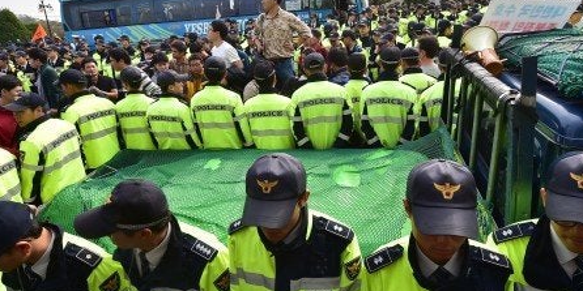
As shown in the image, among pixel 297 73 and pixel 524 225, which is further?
pixel 297 73

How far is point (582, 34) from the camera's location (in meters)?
4.24

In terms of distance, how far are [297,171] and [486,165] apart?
1886 mm

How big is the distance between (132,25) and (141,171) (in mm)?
20098

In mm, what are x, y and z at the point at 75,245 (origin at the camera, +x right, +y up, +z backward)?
(-1122, -523, -2677)

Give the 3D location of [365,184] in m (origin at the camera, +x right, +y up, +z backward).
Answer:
(0.57, -0.30, -3.98)

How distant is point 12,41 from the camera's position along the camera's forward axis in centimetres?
3498

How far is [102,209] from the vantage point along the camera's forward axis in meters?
2.39

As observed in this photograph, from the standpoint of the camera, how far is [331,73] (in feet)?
27.7

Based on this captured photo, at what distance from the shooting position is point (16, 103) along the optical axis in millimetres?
4922

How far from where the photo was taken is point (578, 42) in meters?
3.55

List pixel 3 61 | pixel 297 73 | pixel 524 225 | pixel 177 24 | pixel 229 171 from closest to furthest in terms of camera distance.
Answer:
pixel 524 225 → pixel 229 171 → pixel 297 73 → pixel 3 61 → pixel 177 24

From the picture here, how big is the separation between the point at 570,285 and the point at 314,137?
352 centimetres

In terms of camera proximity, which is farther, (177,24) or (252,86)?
(177,24)

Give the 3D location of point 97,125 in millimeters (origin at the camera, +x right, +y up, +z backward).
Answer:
(-2125, 212, -5709)

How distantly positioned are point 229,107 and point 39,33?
61.2 ft

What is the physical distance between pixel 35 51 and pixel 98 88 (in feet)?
9.85

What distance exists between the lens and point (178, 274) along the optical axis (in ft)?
8.19

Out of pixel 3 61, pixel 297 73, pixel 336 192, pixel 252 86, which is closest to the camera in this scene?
pixel 336 192

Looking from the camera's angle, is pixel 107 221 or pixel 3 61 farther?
pixel 3 61

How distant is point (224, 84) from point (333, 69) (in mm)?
1922

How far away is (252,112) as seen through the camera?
5441mm

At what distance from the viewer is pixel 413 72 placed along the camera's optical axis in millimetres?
6101
